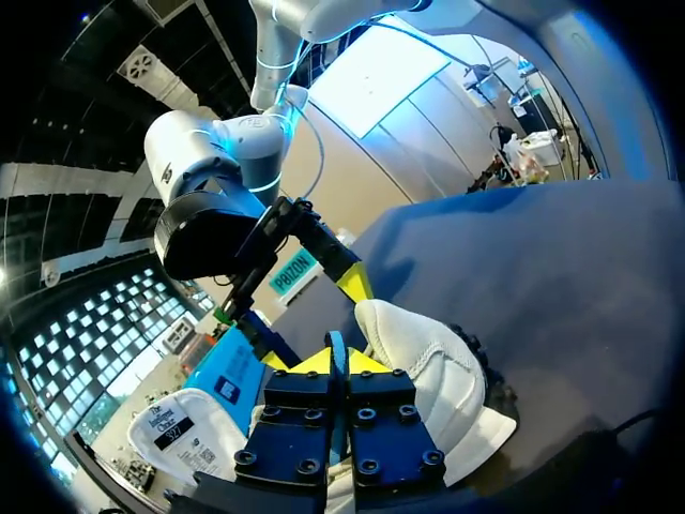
Query: I need to know which of the spot at pixel (423,165) and the spot at pixel (319,228) is farther from the camera. Use a full sentence.
Result: Of the spot at pixel (423,165) and the spot at pixel (319,228), the one farther from the camera is the spot at pixel (423,165).
Query: I need to know which of the spot at pixel (311,116) and the spot at pixel (269,168) is farther from the camera. Use a full sentence.
Result: Of the spot at pixel (311,116) and the spot at pixel (269,168), the one farther from the camera is the spot at pixel (311,116).
Query: I need to know which of the spot at pixel (243,399) and the spot at pixel (287,225) is farther from the camera. Use a full sentence.
Result: Of the spot at pixel (243,399) and the spot at pixel (287,225), the one farther from the camera is the spot at pixel (243,399).
Query: Let me know the depth of the spot at pixel (332,97). Use a full sentence.
Result: The estimated depth of the spot at pixel (332,97) from the camera is 154.6cm.
Query: how far apart the spot at pixel (423,165) and the spot at pixel (243,399)
Use a full sentence.
Result: The distance from the spot at pixel (423,165) to the spot at pixel (243,399) is 231.1cm.
